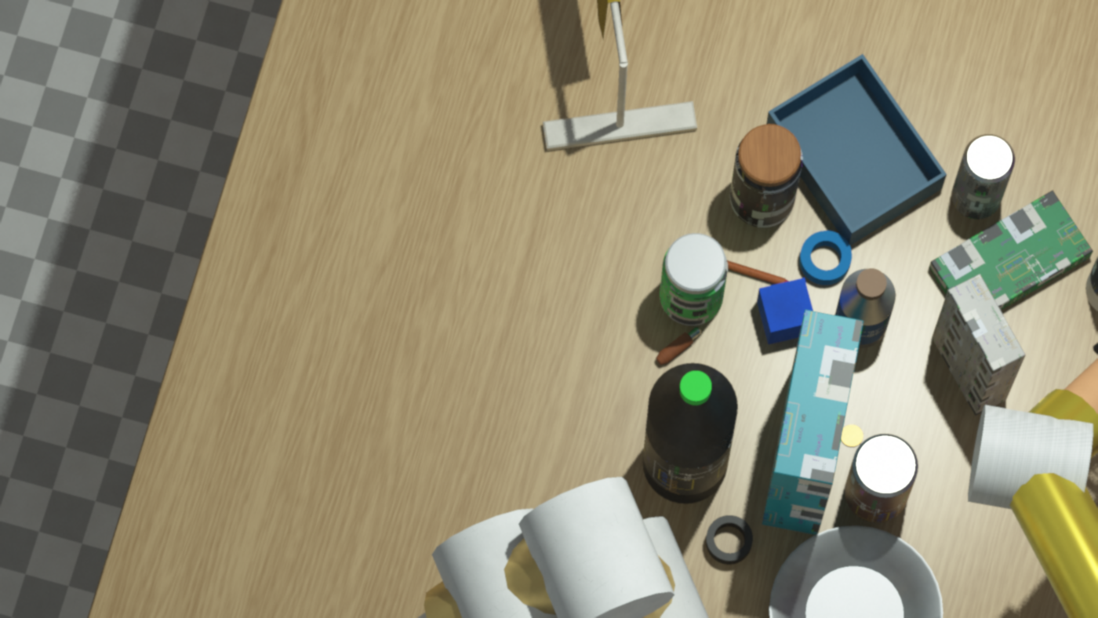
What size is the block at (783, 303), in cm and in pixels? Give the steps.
True size ≈ 5.9 cm
Opposite edges: (779, 283), (792, 338)
Apparent size = √((792 − 779)² + (338 − 283)²) = 57 px
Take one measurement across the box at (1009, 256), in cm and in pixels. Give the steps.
True size ≈ 8.2 cm
Opposite edges: (991, 225), (1030, 292)
Apparent size = √((1030 − 991)² + (292 − 225)²) = 78 px
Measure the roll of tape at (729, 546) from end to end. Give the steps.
True size ≈ 5.0 cm
Opposite edges: (729, 515), (729, 564)
Apparent size = 564 − 515 = 49 px
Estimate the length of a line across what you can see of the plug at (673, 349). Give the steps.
True size ≈ 5.5 cm
Opposite edges: (658, 361), (699, 329)
Apparent size = √((699 − 658)² + (361 − 329)²) = 52 px
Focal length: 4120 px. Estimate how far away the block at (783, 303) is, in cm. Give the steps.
Depth = focal length × true size / apparent size = 4120 × 5.9 / 57 = 426.5 cm
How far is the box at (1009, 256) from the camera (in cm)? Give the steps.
Depth = focal length × true size / apparent size = 4120 × 8.2 / 78 = 433.1 cm
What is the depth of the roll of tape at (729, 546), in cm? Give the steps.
Depth = focal length × true size / apparent size = 4120 × 5.0 / 49 = 420.4 cm
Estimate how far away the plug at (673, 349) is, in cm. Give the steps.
Depth = focal length × true size / apparent size = 4120 × 5.5 / 52 = 435.8 cm
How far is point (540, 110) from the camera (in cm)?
435.1
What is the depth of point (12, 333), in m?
5.033
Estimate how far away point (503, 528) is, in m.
3.810
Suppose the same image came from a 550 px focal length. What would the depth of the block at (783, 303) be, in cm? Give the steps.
Depth = focal length × true size / apparent size = 550 × 5.9 / 57 = 56.9 cm
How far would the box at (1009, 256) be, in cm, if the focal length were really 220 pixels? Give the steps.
Depth = focal length × true size / apparent size = 220 × 8.2 / 78 = 23.1 cm
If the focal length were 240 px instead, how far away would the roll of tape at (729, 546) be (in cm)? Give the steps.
Depth = focal length × true size / apparent size = 240 × 5.0 / 49 = 24.5 cm
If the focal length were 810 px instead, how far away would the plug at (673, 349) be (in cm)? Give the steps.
Depth = focal length × true size / apparent size = 810 × 5.5 / 52 = 85.7 cm
